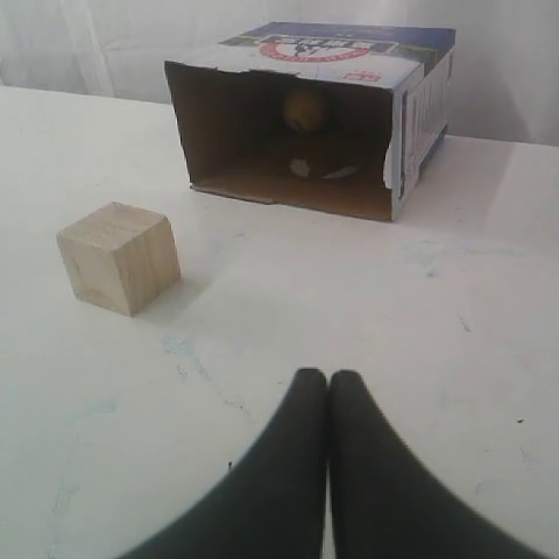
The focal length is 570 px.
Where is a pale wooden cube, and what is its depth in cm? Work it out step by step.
Position in the image: (120, 256)
Edge pixels: (72, 283), (171, 234)
Span in pixels = √((171 - 72)² + (283 - 234)²) = 110 px
True span ≈ 8.8 cm
Distance from the camera = focal length × true span / span in pixels = 570 × 8.8 / 110 = 45.6 cm
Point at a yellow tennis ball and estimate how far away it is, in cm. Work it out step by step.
Position in the image: (306, 111)
Edge pixels: (283, 109), (326, 109)
Span in pixels = 326 - 283 = 43 px
True span ≈ 5.6 cm
Distance from the camera = focal length × true span / span in pixels = 570 × 5.6 / 43 = 74.2 cm
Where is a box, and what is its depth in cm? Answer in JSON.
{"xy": [379, 78], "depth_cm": 50.8}
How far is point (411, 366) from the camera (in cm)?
40.0
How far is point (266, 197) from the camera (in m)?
0.615
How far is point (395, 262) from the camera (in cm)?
50.6
